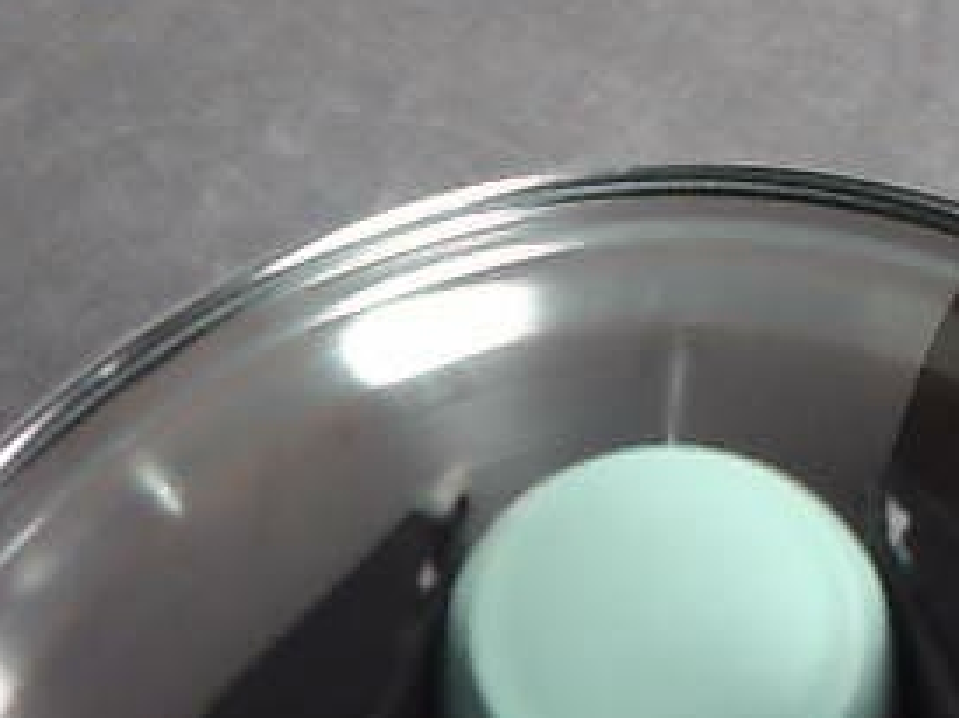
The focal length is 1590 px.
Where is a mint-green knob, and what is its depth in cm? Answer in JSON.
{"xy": [666, 628], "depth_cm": 10.1}
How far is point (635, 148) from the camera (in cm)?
38.7
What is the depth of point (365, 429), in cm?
17.4
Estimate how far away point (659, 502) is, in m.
0.108
